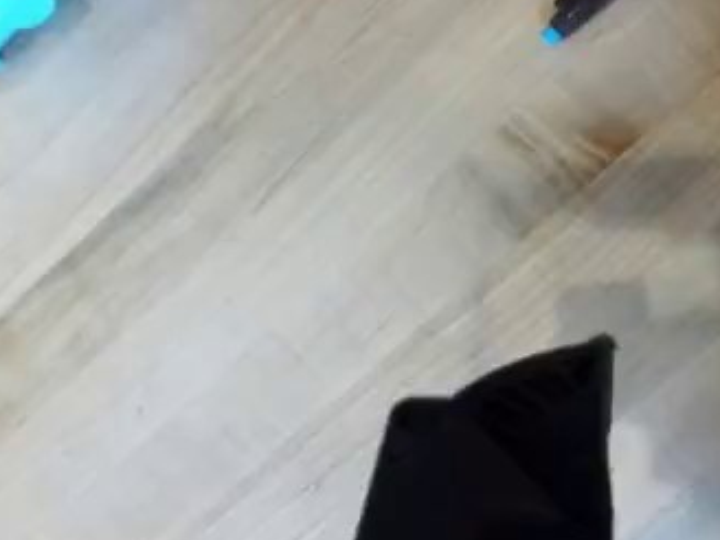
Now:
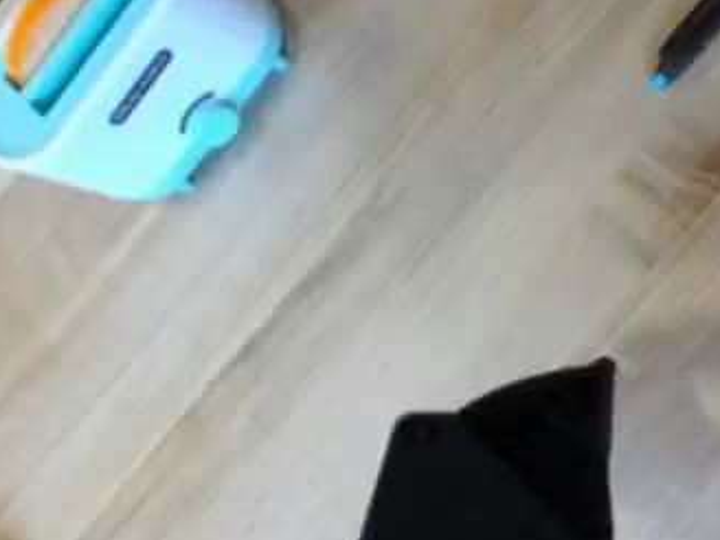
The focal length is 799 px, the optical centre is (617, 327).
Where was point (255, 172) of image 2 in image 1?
[82, 57]
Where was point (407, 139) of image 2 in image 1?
[264, 49]
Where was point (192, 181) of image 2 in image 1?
[0, 58]
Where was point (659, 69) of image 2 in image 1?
[554, 21]
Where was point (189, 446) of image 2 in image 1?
[1, 359]
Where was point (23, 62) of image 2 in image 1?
out of view
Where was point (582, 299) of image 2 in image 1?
[448, 260]
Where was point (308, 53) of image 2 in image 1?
out of view
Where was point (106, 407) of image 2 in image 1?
out of view
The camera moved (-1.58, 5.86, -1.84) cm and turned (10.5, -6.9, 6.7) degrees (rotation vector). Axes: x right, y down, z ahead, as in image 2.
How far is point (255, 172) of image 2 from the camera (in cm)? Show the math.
In image 1: (82, 57)
Lens distortion: small
Without the rotation = (82, 57) rotated by (-10.5, 6.9, -6.7) degrees = (211, 276)
Disparity in y = 276 − 172 = 104 px
Pixels from centre = 276 − 327 = -51 px
Depth = (focal length × move down − pixels from centre × move ahead) ÷ disparity = (799 × 5.86 − (-51) × (-1.84)) ÷ 104 = (4682.14 − 93.84) ÷ 104 = 4588.3 ÷ 104 = 44.1 cm
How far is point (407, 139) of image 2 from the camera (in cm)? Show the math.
In image 1: (264, 49)
Lens distortion: small
Without the rotation = (264, 49) rotated by (-10.5, 6.9, -6.7) degrees = (366, 247)
Disparity in y = 247 − 139 = 108 px
Pixels from centre = 247 − 327 = -80 px
Depth = (focal length × move down − pixels from centre × move ahead) ÷ disparity = (799 × 5.86 − (-80) × (-1.84)) ÷ 108 = (4682.14 − 147.2) ÷ 108 = 4534.94 ÷ 108 = 42.0 cm
